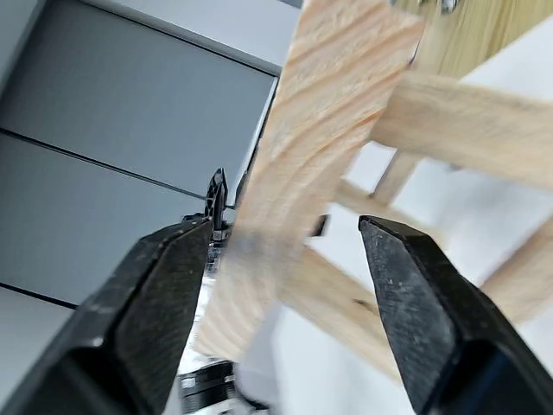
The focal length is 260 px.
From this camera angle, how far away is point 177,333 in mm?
73

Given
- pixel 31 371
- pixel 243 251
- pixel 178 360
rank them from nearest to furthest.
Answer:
pixel 31 371, pixel 178 360, pixel 243 251

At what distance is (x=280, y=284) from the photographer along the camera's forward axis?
0.118m

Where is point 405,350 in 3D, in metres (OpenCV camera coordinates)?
(0.031, 0.034, 0.067)

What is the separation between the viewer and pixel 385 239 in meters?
0.080

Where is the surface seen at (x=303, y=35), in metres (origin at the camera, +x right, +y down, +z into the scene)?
(0.007, -0.061, 0.089)

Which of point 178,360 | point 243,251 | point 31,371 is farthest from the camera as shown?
point 243,251

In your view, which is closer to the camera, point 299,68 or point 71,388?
point 71,388

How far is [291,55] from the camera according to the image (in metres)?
0.090

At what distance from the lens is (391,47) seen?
8.4cm

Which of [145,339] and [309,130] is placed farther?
[309,130]

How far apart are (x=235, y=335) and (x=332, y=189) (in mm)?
97

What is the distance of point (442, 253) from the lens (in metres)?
0.065

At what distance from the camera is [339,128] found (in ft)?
0.307

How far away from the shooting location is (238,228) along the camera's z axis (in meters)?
0.110

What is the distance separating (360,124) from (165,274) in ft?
0.257

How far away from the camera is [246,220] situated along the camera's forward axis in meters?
0.107

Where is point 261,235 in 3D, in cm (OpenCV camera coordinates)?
(-0.9, 0.8, 10.9)

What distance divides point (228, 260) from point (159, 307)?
55 mm

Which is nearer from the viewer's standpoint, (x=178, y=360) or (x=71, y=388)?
(x=71, y=388)

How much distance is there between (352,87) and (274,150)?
3.4 centimetres

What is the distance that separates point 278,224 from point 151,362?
0.062 metres
